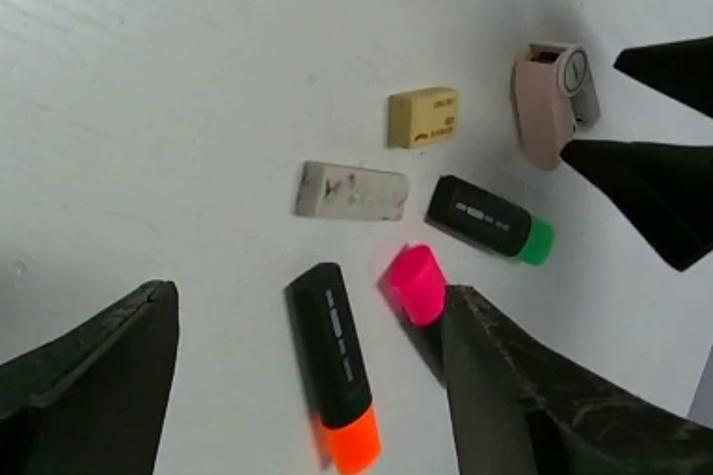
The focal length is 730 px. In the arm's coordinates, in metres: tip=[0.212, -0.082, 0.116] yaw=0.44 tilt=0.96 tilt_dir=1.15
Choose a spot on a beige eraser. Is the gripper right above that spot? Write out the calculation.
Beige eraser: at (425, 116)
Spot straight below the gripper: (62, 199)
Error right in the picture: about 0.155 m
Error up in the picture: about 0.005 m
Picture right, in the arm's axes = (cos(yaw), sin(yaw)) = (cos(0.44), sin(0.44)) = (0.905, 0.426)
Picture up, in the arm's axes = (-sin(yaw), cos(yaw)) = (-0.426, 0.905)
Move = error right * picture right + error up * picture up = 0.155 * (0.905, 0.426) + 0.005 * (-0.426, 0.905) = (0.138, 0.071) m
New position = tip + move = (0.212, -0.082) + (0.138, 0.071) = (0.350, -0.011) m
Length of the move = sqrt(0.138^2 + 0.071^2) = 0.155 m
Lined up (within 0.02 m)? 0.155 >= 0.02, so no
